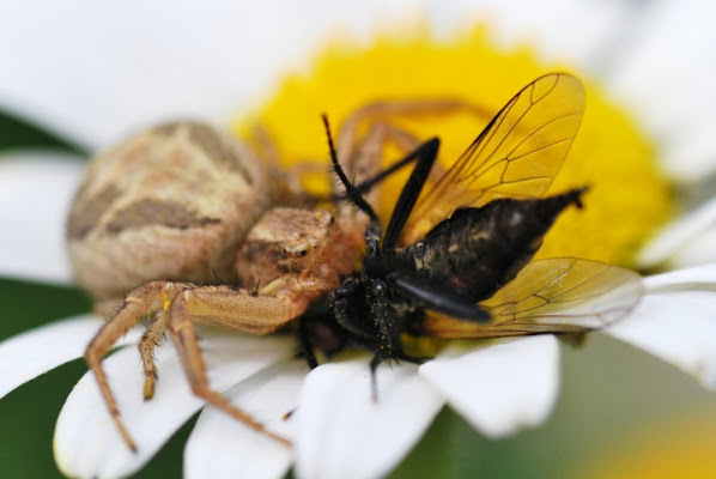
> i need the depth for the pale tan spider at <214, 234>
4.7 cm
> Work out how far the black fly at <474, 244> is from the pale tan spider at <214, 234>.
0.9 cm
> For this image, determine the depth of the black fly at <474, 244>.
4.1 cm
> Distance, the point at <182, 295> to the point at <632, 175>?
1.7 cm
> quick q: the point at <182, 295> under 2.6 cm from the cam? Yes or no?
no
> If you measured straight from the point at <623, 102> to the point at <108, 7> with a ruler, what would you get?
2.1 cm
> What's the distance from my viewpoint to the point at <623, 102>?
5.8 cm
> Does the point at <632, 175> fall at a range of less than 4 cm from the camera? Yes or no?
no
